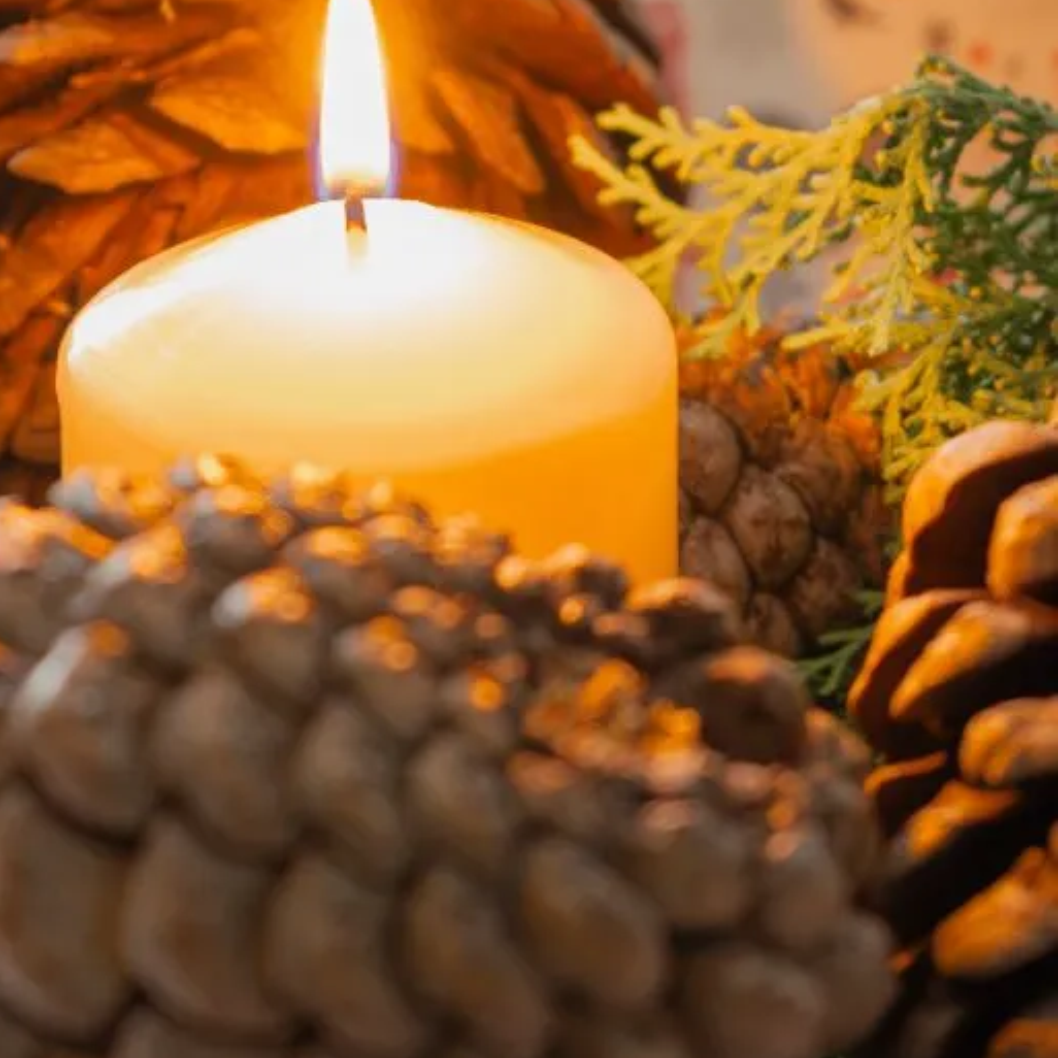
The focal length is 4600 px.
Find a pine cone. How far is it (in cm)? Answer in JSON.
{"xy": [213, 50], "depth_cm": 46.8}
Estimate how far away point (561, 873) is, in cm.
32.4
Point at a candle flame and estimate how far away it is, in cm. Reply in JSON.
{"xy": [353, 93], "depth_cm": 43.2}
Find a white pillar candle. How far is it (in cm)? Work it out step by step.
Pixel: (392, 353)
Opposite edges: (102, 293), (677, 419)
Size in the image = √((677 − 102)² + (419 − 293)²) = 589 px
True size ≈ 5.2 cm
Distance from the camera = focal length × true size ÷ size in the image = 4600 × 5.2 ÷ 589 = 40.6 cm
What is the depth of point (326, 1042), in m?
0.32
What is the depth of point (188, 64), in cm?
46.7
